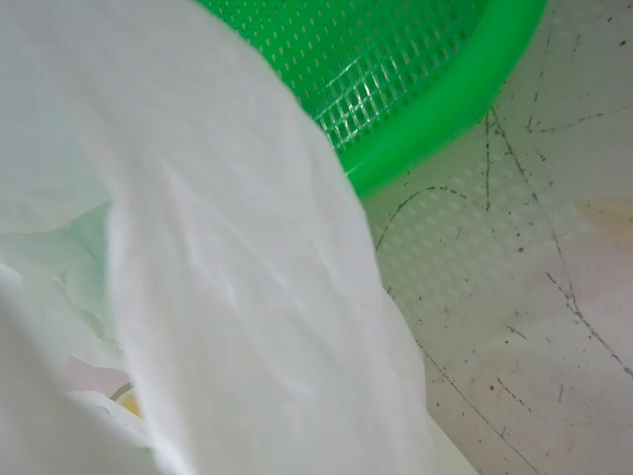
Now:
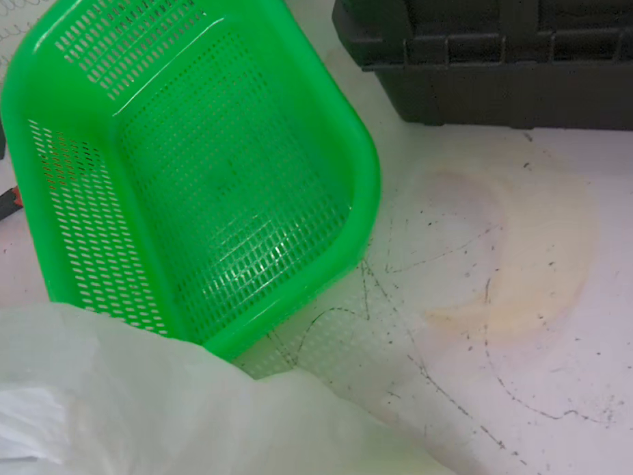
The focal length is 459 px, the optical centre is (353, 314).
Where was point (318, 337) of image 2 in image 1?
[408, 231]
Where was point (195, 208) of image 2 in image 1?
[247, 25]
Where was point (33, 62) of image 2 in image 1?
out of view
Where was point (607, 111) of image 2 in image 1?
out of view
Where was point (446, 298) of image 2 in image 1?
out of view
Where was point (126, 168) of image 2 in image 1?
out of view
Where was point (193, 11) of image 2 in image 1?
out of view
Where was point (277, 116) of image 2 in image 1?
out of view
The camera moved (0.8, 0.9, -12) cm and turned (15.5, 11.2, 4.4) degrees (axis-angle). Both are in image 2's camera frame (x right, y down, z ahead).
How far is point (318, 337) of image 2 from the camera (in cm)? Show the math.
In image 1: (408, 231)
Lens distortion: small, but non-square pixels can throw off triangulation
Depth ≈ 38.0 cm
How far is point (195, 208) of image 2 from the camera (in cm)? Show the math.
In image 1: (247, 25)
Lens distortion: small, but non-square pixels can throw off triangulation
Depth ≈ 44.6 cm
